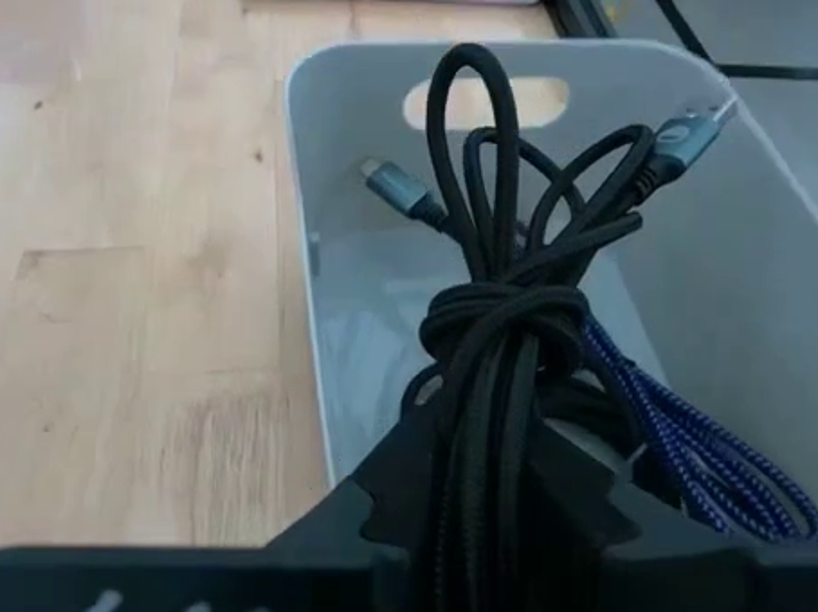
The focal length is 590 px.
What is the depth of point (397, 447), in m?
0.084
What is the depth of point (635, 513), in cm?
6.5
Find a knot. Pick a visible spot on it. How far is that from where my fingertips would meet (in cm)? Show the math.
Where the fingertips would meet: pixel (456, 427), depth: about 10.9 cm
Knot: pixel (480, 312), depth: about 9.9 cm
Forward = object depth - fingertip depth = 9.9 - 10.9 = -1.0 cm
Right of the fingertips: about 0.3 cm
Down from the fingertips: about -2.1 cm
Straight-line distance = sqrt(forward^2 + right^2 + down^2) = sqrt((-1.0)^2 + 0.3^2 + (-2.1)^2) = 2.3 cm
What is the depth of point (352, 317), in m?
0.213
